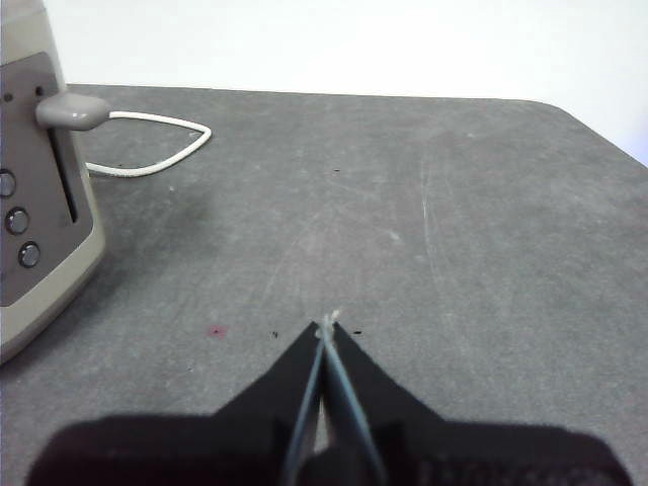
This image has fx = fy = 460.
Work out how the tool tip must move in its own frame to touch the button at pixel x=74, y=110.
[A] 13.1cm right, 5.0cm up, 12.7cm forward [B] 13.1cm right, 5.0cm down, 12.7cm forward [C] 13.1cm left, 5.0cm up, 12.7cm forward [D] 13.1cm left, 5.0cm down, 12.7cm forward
C
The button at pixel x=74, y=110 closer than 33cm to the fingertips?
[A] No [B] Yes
B
